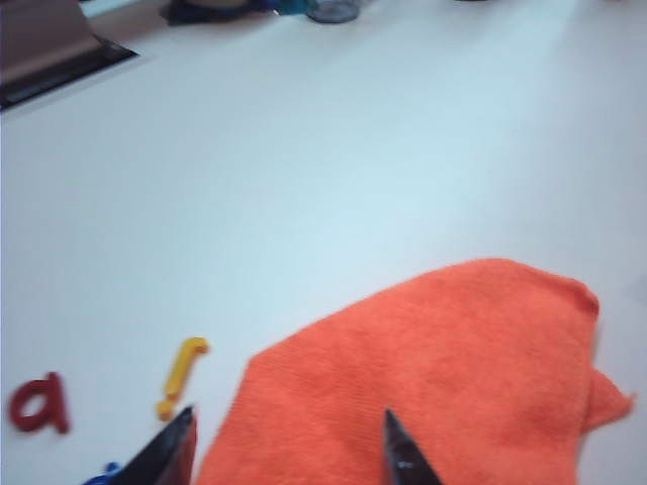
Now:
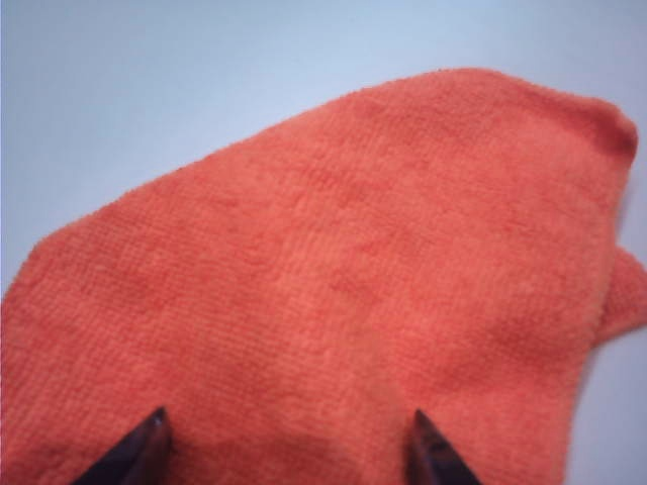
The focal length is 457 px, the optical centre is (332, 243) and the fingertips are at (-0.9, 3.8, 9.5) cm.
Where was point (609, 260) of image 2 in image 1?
[588, 375]
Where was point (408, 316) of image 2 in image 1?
[476, 401]
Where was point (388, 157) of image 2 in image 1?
[451, 310]
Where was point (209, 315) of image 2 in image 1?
[357, 397]
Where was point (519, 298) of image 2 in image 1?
[539, 394]
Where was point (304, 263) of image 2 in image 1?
[410, 367]
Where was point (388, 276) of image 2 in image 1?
[461, 377]
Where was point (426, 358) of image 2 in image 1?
[490, 426]
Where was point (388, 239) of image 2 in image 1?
[458, 356]
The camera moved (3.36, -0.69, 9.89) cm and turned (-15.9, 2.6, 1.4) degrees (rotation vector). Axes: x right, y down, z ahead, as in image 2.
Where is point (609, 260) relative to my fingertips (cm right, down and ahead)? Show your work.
In image 1: (588, 375)
Lens distortion: small
Without the rotation = (588, 375) rotated by (15.9, -2.6, -1.4) degrees = (554, 238)
Shift in x = 554 - 609 = -55 px
Pixels from centre = 554 - 332 = 222 px
Depth = (focal length · move right - pixels from centre · move ahead) / shift = (457 · 3.36 - 222 · 9.89) / (-55) = (1535.52 - 2195.58) / (-55) = -660.06 / (-55) = 12.0 cm
Right of the camera = (x - centre x) · depth / focal length = (609 - 332) · 12.0 / 457 = 7.3 cm
Down from the camera = (y - centre y) · depth / focal length = (260 - 243) · 12.0 / 457 = 0.4 cm
From the fingertips = (right, down, depth) - fingertips = (7.3, 0.4, 12.0) - (-0.9, 3.8, 9.5) = (8.2, -3.4, 2.5) cm
Would closing now pinch that exact spot? no
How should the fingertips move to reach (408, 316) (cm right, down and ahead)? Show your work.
In image 1: (476, 401)
Lens distortion: small
Without the rotation = (476, 401) rotated by (15.9, -2.6, -1.4) degrees = (449, 264)
Shift in y = 264 - 316 = -52 px
Pixels from centre = 264 - 243 = 21 px
Depth = (focal length · move down - pixels from centre · move ahead) / shift = (457 · (-0.69) - 21 · 9.89) / (-52) = (-315.33 - 207.69) / (-52) = -523.02 / (-52) = 10.1 cm
Right of the camera = (x - centre x) · depth / focal length = (408 - 332) · 10.1 / 457 = 1.7 cm
Down from the camera = (y - centre y) · depth / focal length = (316 - 243) · 10.1 / 457 = 1.6 cm
From the fingertips = (right, down, depth) - fingertips = (1.7, 1.6, 10.1) - (-0.9, 3.8, 9.5) = (2.6, -2.2, 0.6) cm
Would closing now pinch that exact spot? no
